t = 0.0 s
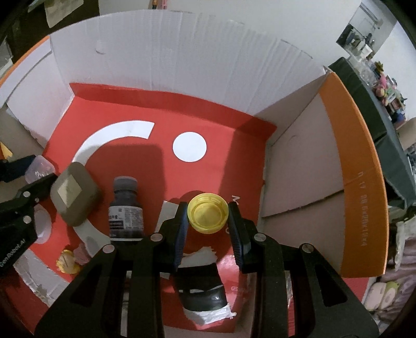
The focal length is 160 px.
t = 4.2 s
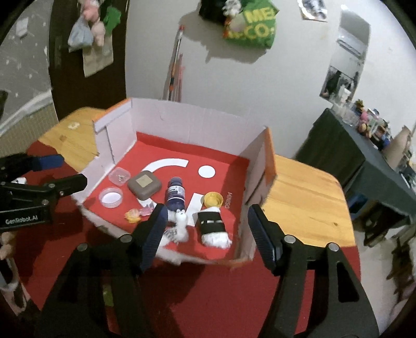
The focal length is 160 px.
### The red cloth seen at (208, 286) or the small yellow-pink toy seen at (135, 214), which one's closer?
red cloth

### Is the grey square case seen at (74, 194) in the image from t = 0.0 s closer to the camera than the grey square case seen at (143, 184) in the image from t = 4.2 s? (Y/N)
Y

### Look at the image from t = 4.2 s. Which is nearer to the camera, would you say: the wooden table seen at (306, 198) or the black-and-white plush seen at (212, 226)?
black-and-white plush

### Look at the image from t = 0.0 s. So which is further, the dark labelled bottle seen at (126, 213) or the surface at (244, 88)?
surface at (244, 88)

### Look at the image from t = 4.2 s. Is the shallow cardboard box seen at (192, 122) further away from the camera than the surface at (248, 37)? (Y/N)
N

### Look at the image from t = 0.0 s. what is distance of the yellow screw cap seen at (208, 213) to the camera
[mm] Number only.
112

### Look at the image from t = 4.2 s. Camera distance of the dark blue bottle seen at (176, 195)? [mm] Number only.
237

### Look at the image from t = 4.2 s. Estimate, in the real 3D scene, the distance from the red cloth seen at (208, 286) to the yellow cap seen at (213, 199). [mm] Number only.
139

